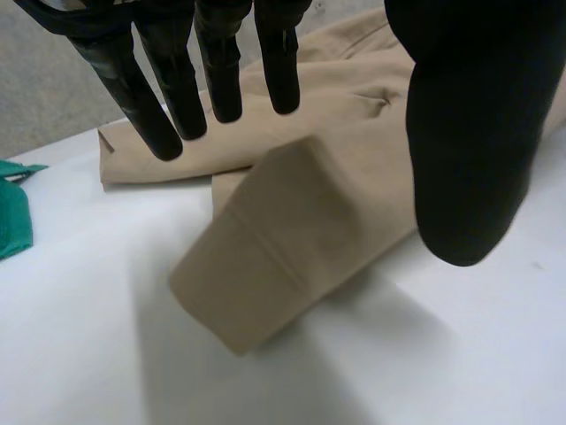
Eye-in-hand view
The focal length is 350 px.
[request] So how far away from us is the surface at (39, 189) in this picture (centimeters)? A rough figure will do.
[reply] approximately 36 cm
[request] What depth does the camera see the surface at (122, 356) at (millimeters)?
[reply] approximately 151 mm
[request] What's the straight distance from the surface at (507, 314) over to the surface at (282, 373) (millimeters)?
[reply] approximately 87 mm
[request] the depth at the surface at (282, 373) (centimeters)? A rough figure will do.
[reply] approximately 13 cm
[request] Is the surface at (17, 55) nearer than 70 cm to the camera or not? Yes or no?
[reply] yes
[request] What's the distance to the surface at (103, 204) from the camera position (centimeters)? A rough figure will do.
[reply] approximately 29 cm
